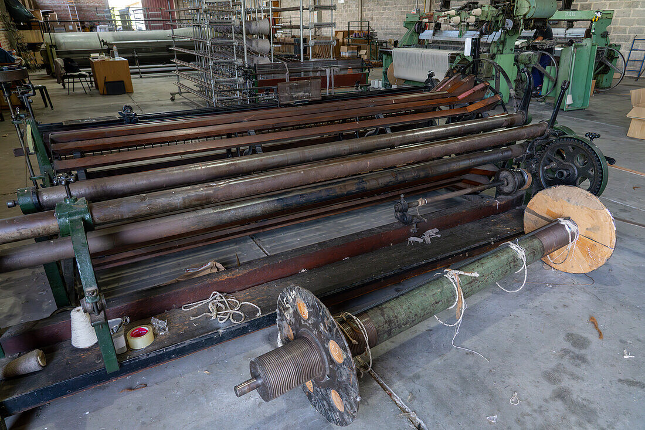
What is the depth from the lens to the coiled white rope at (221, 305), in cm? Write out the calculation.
Edge pixels: (182, 306), (261, 313)
True span across the view ≈ 37.5 cm
Apparent span = sqrt((261 - 182)^2 + (313 - 306)^2) = 79 px
Focal length ≈ 410 px
Distance from the camera = focal length * true span / apparent span = 410 * 37.5 / 79 = 194.6 cm
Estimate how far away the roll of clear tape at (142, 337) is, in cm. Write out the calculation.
Edge pixels: (126, 337), (154, 337)
True span across the view ≈ 11.4 cm
Apparent span = 154 - 126 = 28 px
Distance from the camera = focal length * true span / apparent span = 410 * 11.4 / 28 = 166.9 cm
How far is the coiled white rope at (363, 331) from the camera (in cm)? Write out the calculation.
Edge pixels: (346, 311), (371, 371)
True span across the view ≈ 23.9 cm
Apparent span = sqrt((371 - 346)^2 + (371 - 311)^2) = 65 px
Distance from the camera = focal length * true span / apparent span = 410 * 23.9 / 65 = 150.8 cm
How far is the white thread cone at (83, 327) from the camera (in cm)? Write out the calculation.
Edge pixels: (73, 308), (87, 348)
True span across the view ≈ 16.7 cm
Apparent span = sqrt((87 - 73)^2 + (348 - 308)^2) = 42 px
Distance from the camera = focal length * true span / apparent span = 410 * 16.7 / 42 = 163.0 cm
